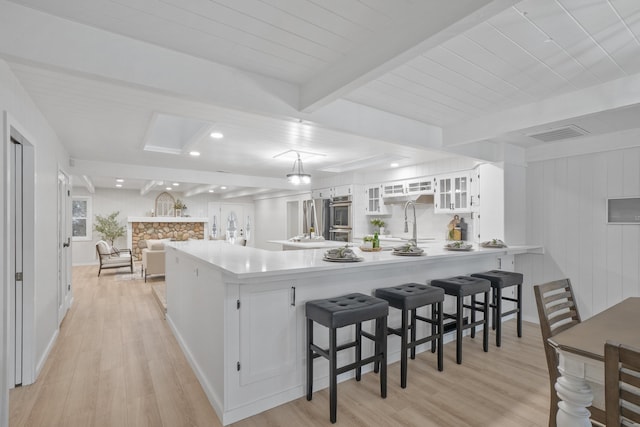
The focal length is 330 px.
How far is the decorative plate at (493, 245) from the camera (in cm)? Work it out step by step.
Endpoints: (479, 244), (506, 245)
True span ≈ 31.9 cm
Span in the image = √((506 − 479)² + (245 − 244)²) = 27 px
Distance = focal length × true span ÷ span in the image = 330 × 31.9 ÷ 27 = 389.9 cm
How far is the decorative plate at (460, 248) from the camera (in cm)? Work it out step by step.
Endpoints: (444, 248), (472, 248)
True span ≈ 30.5 cm
Span in the image = 472 − 444 = 28 px
Distance = focal length × true span ÷ span in the image = 330 × 30.5 ÷ 28 = 359.5 cm
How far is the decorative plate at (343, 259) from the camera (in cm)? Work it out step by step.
Endpoints: (323, 260), (362, 260)
True span ≈ 31.7 cm
Span in the image = 362 − 323 = 39 px
Distance = focal length × true span ÷ span in the image = 330 × 31.7 ÷ 39 = 268.2 cm
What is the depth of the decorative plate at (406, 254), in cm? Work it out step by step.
Endpoints: (392, 254), (425, 254)
True span ≈ 30.7 cm
Span in the image = 425 − 392 = 33 px
Distance = focal length × true span ÷ span in the image = 330 × 30.7 ÷ 33 = 307.0 cm
